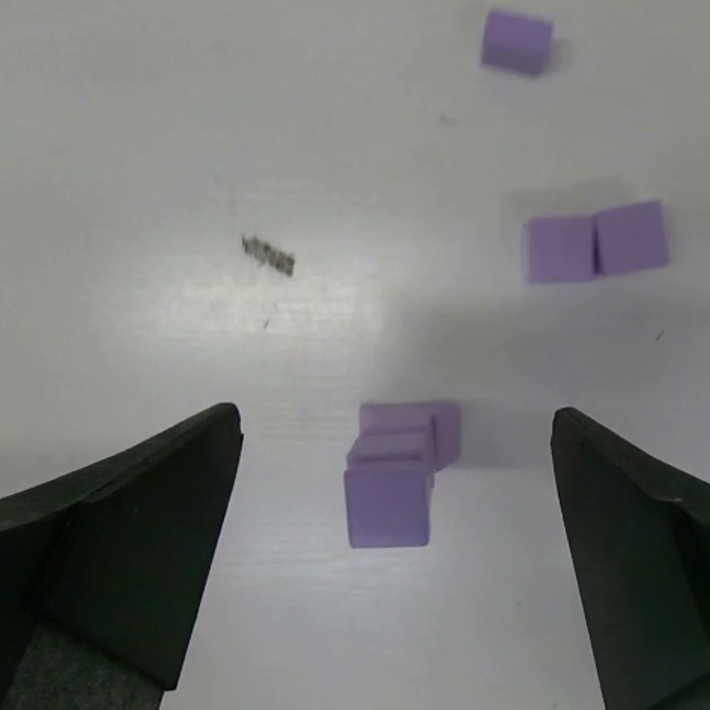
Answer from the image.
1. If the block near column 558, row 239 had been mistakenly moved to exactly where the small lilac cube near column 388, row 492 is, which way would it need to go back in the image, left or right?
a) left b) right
b
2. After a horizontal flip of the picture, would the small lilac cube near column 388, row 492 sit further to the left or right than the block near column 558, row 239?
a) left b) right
b
